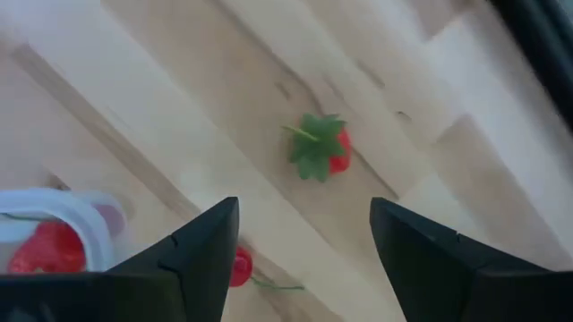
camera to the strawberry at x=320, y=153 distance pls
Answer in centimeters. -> I'd estimate 18.9 centimetres.
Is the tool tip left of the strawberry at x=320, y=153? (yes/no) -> yes
